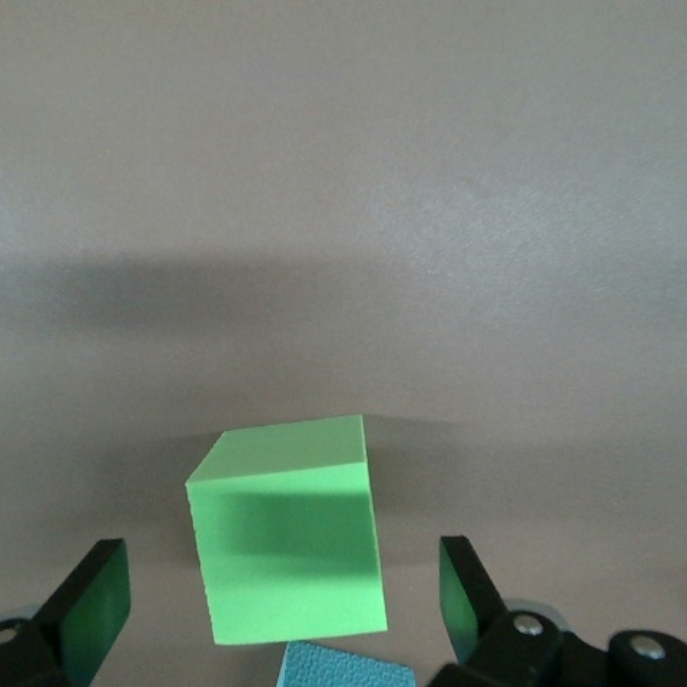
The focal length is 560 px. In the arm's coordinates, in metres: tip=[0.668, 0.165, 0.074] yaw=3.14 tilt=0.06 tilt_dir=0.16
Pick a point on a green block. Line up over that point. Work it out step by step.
Green block: at (281, 494)
Spot straight below the gripper: (289, 524)
Gap right in the picture ≈ -0.002 m
Gap up in the picture ≈ 0.010 m
Picture right, in the arm's axes = (cos(yaw), sin(yaw)) = (cos(3.14), sin(3.14)) = (-1.000, 0.002)
Picture up, in the arm's axes = (-sin(yaw), cos(yaw)) = (-0.002, -1.000)
Move = gap right × picture right + gap up × picture up = -0.002 × (-1.000, 0.002) + 0.010 × (-0.002, -1.000) = (0.002, -0.010) m
Target = tip + move = (0.668, 0.165) + (0.002, -0.010) = (0.670, 0.155) m
Distance to move = √(0.002² + (-0.010)²) = 0.010 m
Lined up already (within 0.02 m)? 0.010 < 0.02, so yes
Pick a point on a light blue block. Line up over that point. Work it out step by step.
Light blue block: at (309, 664)
Spot straight below the gripper: (289, 524)
Gap right in the picture ≈ 0.002 m
Gap up in the picture ≈ -0.088 m
Picture right, in the arm's axes = (cos(yaw), sin(yaw)) = (cos(3.14), sin(3.14)) = (-1.000, 0.002)
Picture up, in the arm's axes = (-sin(yaw), cos(yaw)) = (-0.002, -1.000)
Move = gap right × picture right + gap up × picture up = 0.002 × (-1.000, 0.002) + (-0.088) × (-0.002, -1.000) = (-0.002, 0.088) m
Target = tip + move = (0.668, 0.165) + (-0.002, 0.088) = (0.666, 0.253) m
Distance to move = √((-0.002)² + 0.088²) = 0.088 m
Lined up already (within 0.02 m)? 0.088 ≥ 0.02, so no
